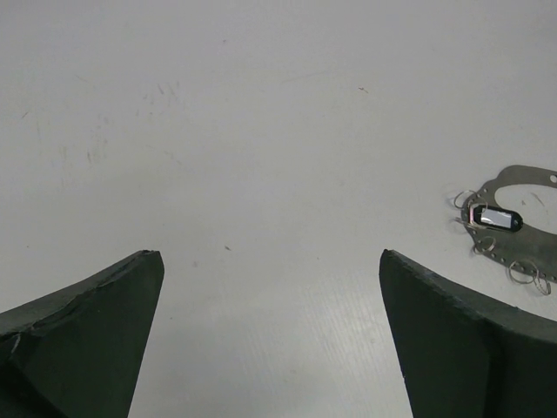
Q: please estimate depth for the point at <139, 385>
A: 34.5 cm
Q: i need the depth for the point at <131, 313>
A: 11.9 cm
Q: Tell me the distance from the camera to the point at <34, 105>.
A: 45.1 cm
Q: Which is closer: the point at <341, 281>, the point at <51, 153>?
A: The point at <341, 281>
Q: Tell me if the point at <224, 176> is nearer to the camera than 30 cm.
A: No
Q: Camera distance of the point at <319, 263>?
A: 37.7 cm
